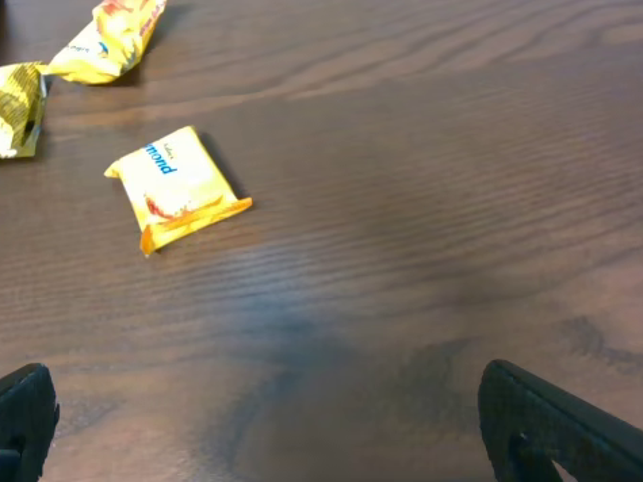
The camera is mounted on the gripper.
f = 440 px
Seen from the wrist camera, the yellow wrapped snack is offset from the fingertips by 4 centimetres left.
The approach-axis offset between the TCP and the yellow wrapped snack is 15 centimetres.
